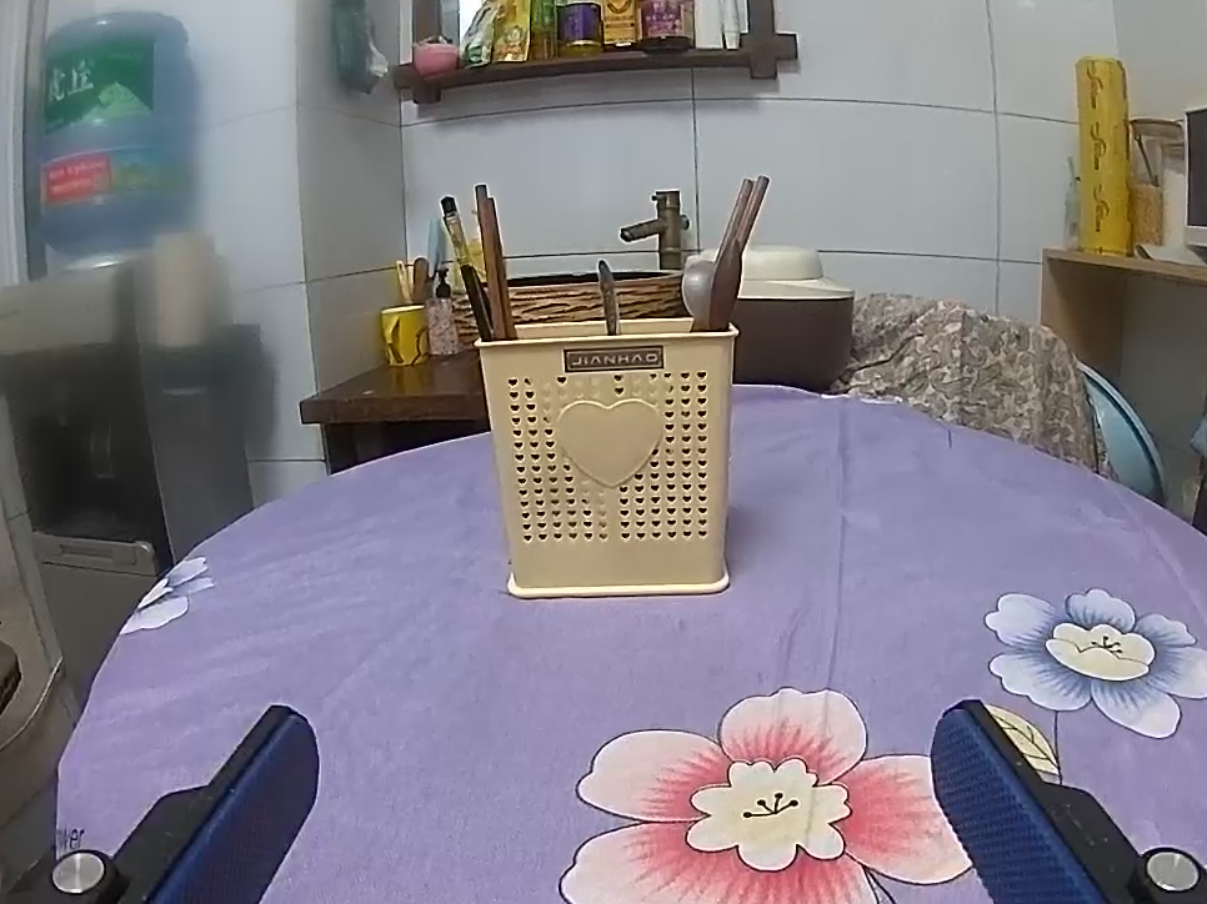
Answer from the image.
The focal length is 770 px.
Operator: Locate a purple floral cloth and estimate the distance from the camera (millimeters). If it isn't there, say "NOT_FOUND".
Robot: (499, 686), 367 millimeters
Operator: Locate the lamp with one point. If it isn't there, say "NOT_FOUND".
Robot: NOT_FOUND
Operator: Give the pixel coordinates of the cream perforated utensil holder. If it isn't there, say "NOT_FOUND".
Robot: (620, 476)
